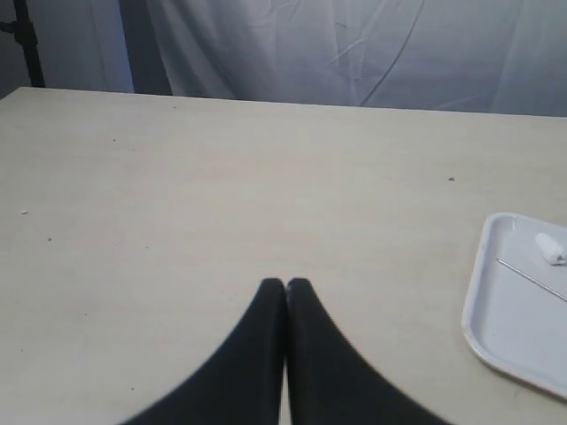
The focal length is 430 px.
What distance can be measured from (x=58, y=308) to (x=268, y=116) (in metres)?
0.389

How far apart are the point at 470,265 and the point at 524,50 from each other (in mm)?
521

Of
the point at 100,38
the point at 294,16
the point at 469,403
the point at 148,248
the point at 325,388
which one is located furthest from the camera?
the point at 100,38

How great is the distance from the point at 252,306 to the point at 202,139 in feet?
1.584

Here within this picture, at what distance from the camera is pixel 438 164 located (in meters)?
0.535

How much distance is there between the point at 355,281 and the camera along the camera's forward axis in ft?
1.198

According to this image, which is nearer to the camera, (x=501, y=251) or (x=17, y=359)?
(x=17, y=359)

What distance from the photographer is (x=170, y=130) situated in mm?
576

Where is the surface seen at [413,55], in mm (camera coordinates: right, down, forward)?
(229, -240, 765)

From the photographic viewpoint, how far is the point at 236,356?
0.257ft

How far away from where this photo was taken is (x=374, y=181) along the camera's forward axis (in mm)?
496

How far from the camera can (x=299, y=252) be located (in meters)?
0.391

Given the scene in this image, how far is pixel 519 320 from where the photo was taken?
339 millimetres

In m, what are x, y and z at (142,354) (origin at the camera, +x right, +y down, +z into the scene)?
(-0.095, 0.110, 0.299)

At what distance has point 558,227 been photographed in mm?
432

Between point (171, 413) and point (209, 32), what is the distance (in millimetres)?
835

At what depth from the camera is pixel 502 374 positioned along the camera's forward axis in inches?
11.80

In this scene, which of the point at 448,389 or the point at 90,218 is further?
the point at 90,218

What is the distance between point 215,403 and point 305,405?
0.013 meters

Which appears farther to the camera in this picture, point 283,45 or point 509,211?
point 283,45

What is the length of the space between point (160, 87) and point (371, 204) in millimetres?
672

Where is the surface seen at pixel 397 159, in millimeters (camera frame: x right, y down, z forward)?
(142, -41, 539)

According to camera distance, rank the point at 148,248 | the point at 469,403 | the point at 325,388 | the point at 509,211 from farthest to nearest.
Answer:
the point at 509,211
the point at 148,248
the point at 469,403
the point at 325,388
